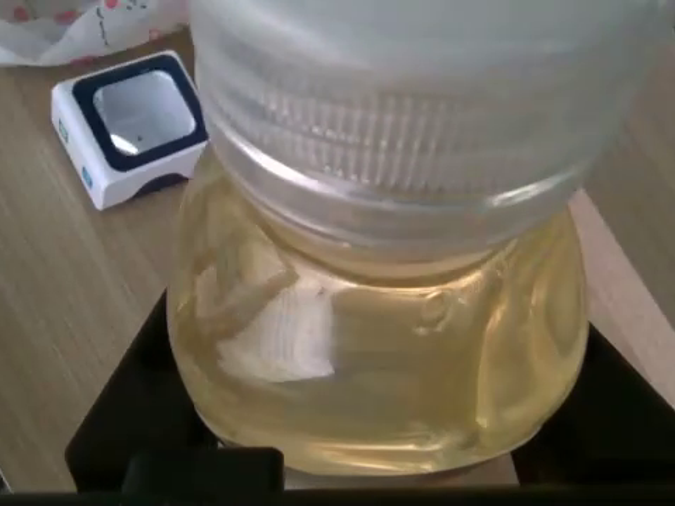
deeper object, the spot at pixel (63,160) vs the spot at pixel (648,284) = The spot at pixel (63,160)
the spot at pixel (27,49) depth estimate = 0.34 metres
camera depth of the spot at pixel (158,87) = 0.38 metres
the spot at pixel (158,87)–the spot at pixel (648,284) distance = 0.37 metres
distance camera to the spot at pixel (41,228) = 0.36 metres
